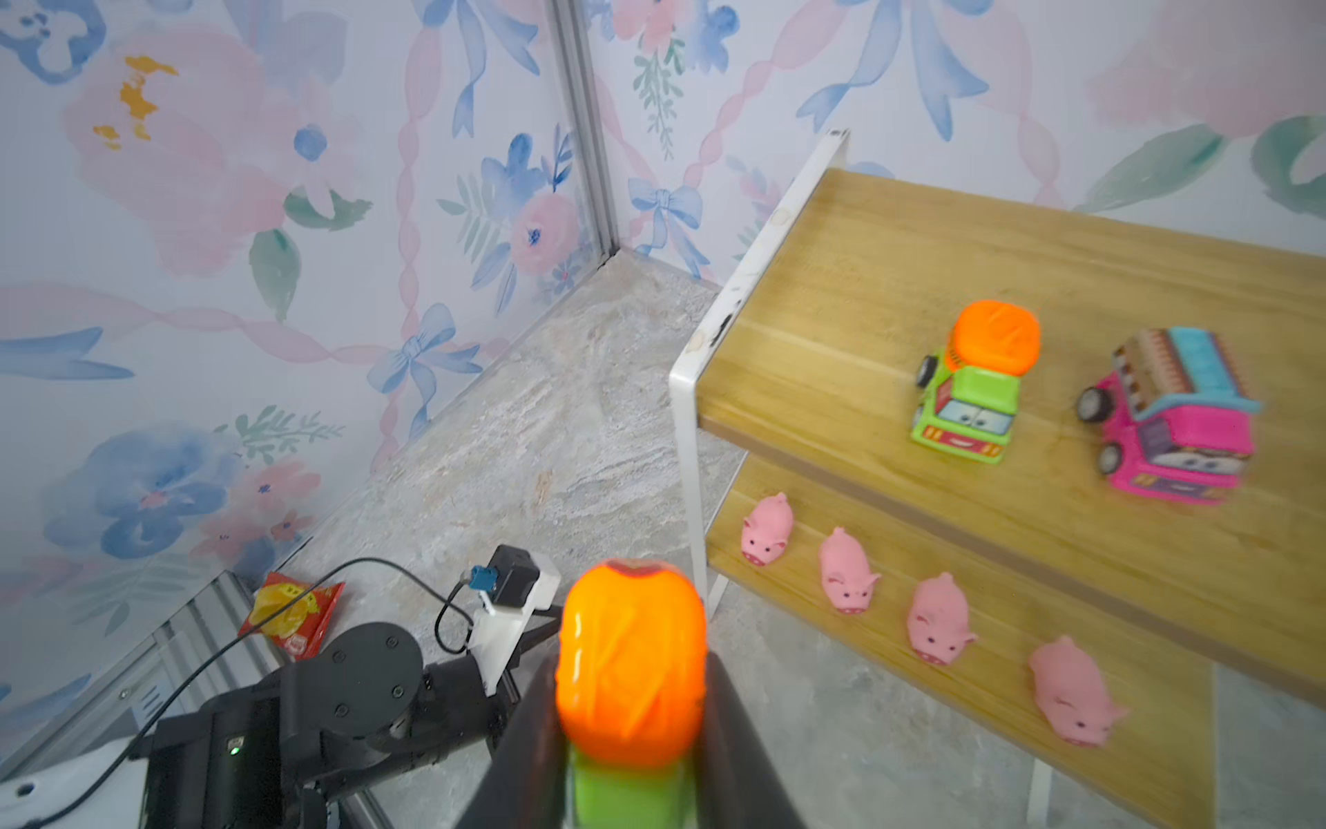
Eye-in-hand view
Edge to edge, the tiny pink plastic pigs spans 3 cm.
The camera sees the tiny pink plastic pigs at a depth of 30 cm.
